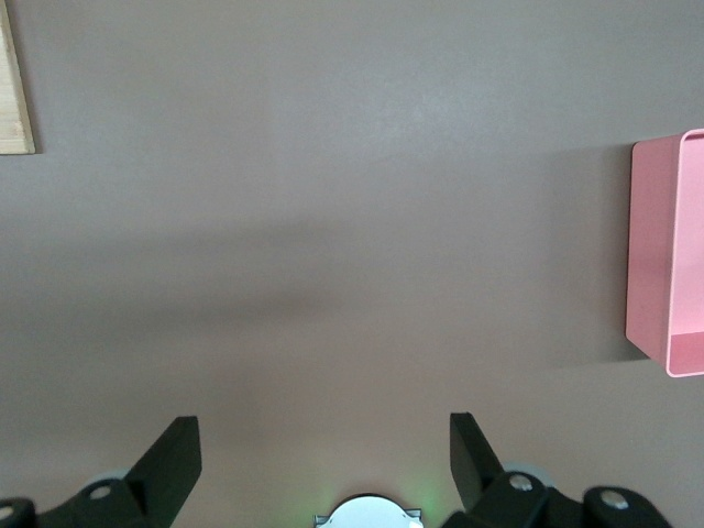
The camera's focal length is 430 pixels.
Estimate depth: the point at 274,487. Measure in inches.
28.0
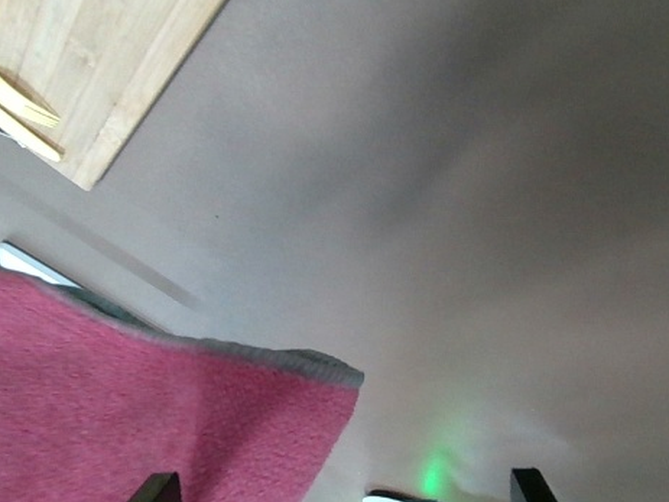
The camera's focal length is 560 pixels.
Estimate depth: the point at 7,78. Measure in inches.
17.7
